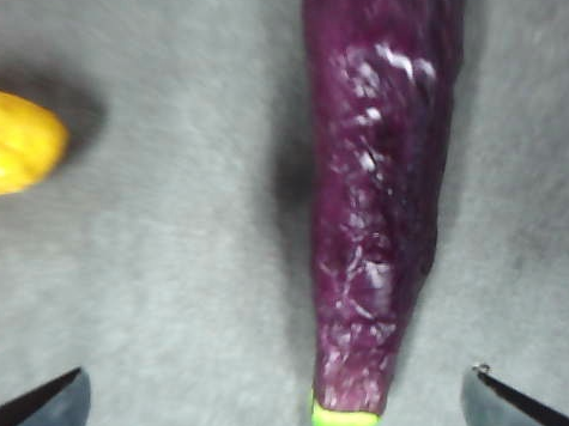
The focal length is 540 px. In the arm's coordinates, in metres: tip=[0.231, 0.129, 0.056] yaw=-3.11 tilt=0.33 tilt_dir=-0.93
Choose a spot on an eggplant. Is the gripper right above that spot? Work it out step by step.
Eggplant: at (383, 50)
Going straight down, the gripper lands at: (310, 338)
Gap right in the image ≈ 0.023 m
Gap up in the image ≈ 0.080 m
Image right, in the arm's axes = (cos(yaw), sin(yaw)) = (cos(-3.11), sin(-3.11)) = (-1.000, -0.032)
Image up, in the arm's axes = (-sin(yaw), cos(yaw)) = (0.032, -1.000)
Move = gap right × image right + gap up × image up = 0.023 × (-1.000, -0.032) + 0.080 × (0.032, -1.000) = (-0.020, -0.081) m
Goal = tip + move = (0.231, 0.129) + (-0.020, -0.081) = (0.211, 0.048) m
Length of the move = √((-0.020)² + (-0.081)²) = 0.083 m
Lined up (within 0.02 m)? 0.083 ≥ 0.02, so no
